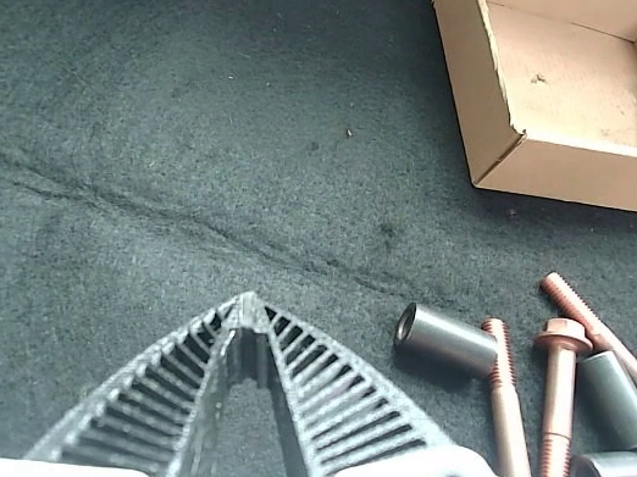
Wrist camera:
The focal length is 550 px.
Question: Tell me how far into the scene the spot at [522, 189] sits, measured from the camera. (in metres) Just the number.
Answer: 0.263

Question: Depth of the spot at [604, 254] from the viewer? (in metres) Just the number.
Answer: 0.270

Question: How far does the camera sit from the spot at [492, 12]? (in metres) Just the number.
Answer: 0.331

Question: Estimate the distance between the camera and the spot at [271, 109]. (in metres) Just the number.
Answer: 0.245

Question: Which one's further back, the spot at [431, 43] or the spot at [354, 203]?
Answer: spot at [431, 43]

